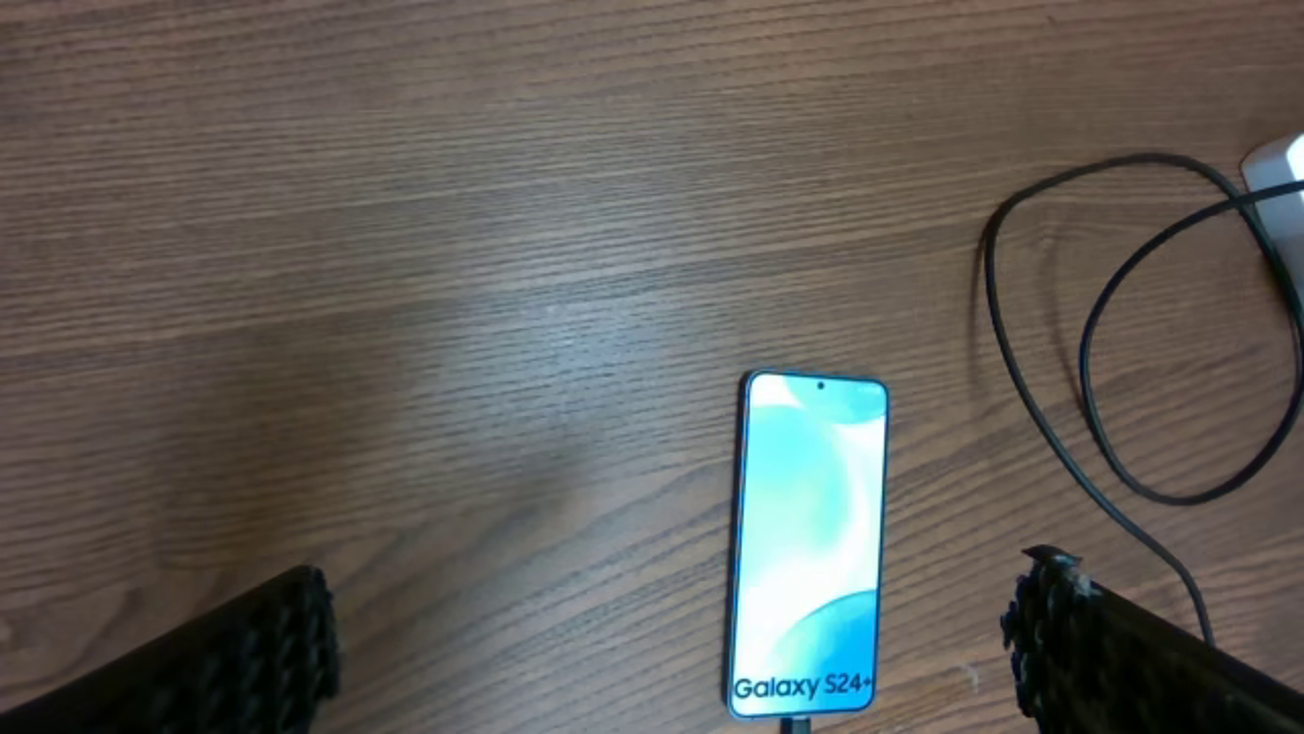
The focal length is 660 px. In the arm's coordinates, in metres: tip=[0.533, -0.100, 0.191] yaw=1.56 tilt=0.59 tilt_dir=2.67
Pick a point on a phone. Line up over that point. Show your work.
Phone: at (811, 431)
Where the gripper would land: (520, 473)
Gap right in the picture ~ 0.133 m
Gap up in the picture ~ 0.018 m
Picture right, in the arm's axes = (cos(yaw), sin(yaw)) = (cos(1.56), sin(1.56)) = (0.011, 1.000)
Picture up, in the arm's axes = (-sin(yaw), cos(yaw)) = (-1.000, 0.011)
Move = gap right * picture right + gap up * picture up = 0.133 * (0.011, 1.000) + 0.018 * (-1.000, 0.011) = (-0.017, 0.133) m
Target = tip + move = (0.533, -0.100) + (-0.017, 0.133) = (0.516, 0.033) m
Length of the move = sqrt((-0.017)**2 + 0.133**2) = 0.134 m
Lined up before the move (within 0.02 m)? 0.134 >= 0.02, so no
